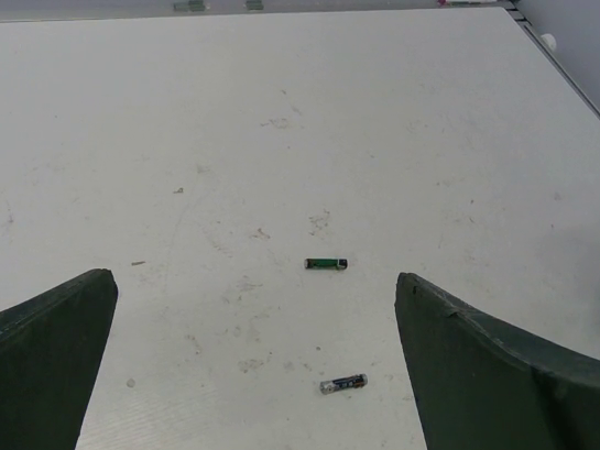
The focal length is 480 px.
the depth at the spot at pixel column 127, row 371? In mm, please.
386 mm
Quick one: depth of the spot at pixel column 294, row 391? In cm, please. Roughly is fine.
41 cm
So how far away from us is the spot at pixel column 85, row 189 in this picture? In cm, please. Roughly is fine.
46 cm
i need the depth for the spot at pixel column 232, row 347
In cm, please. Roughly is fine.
42 cm
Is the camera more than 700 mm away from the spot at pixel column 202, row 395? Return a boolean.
False
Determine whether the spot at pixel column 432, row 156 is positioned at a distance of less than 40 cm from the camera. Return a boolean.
False
